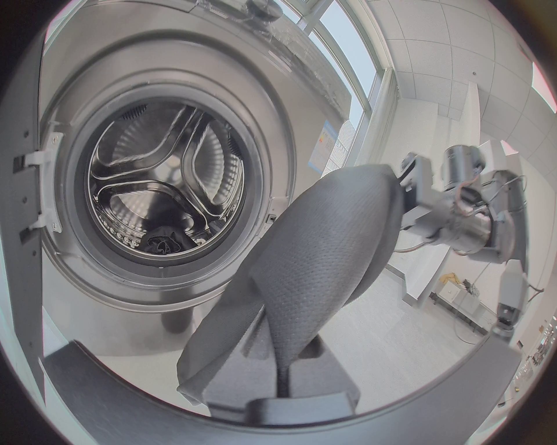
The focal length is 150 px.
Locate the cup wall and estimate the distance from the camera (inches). This photo doesn't show any cup wall.
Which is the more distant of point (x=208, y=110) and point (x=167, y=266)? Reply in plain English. It would be point (x=167, y=266).
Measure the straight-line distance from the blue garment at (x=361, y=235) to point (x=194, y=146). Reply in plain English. There isn't a blue garment in this view.
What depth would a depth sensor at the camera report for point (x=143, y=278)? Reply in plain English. Close to 7.8 inches.
